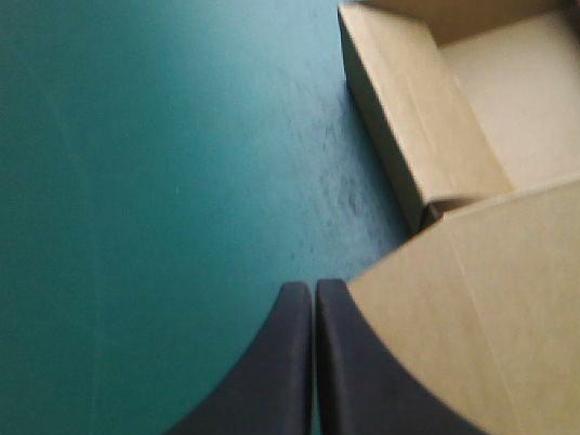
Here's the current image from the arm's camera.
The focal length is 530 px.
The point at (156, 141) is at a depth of 0.504 meters.
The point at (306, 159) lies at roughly 0.481 meters from the camera.
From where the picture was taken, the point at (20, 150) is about 0.516 meters away.
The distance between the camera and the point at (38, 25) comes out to 0.568 meters.
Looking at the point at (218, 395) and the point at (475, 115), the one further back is the point at (475, 115).
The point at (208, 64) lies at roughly 0.528 meters from the camera.
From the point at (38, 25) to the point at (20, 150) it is 0.150 meters.
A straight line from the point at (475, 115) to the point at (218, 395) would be 0.434 meters long.
